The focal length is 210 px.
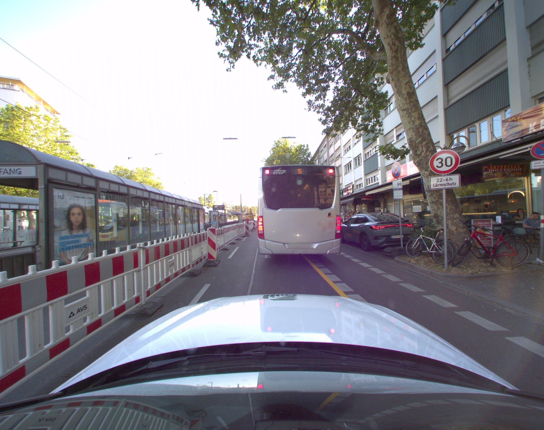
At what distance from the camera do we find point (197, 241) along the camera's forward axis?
6.66 m

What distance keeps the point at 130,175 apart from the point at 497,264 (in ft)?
229

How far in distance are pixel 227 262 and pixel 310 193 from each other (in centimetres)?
357

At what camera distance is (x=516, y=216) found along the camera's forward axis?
942 centimetres

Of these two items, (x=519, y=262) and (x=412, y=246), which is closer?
(x=519, y=262)

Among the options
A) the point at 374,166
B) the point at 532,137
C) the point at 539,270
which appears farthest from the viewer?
the point at 374,166

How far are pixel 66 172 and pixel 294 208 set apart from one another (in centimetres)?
563

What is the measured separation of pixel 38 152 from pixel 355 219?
10.6 metres

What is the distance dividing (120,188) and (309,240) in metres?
6.26

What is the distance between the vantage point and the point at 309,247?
20.1 ft

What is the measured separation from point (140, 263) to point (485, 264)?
7.70m

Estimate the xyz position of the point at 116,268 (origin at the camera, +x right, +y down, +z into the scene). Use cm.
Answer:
(-216, 74, 296)

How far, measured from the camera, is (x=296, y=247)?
242 inches

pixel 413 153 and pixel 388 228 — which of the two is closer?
pixel 413 153

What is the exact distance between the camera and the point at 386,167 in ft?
61.1

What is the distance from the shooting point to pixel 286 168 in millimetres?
6262

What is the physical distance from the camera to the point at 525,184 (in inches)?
319

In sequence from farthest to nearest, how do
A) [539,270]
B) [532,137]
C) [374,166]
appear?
[374,166]
[532,137]
[539,270]

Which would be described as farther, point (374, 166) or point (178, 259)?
point (374, 166)

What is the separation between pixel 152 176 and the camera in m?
64.5

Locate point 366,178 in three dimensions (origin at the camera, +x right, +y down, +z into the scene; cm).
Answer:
(1023, -387, 2227)

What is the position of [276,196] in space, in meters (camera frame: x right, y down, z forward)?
(0.14, -0.55, 6.24)

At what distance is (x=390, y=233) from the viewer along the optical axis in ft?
25.9
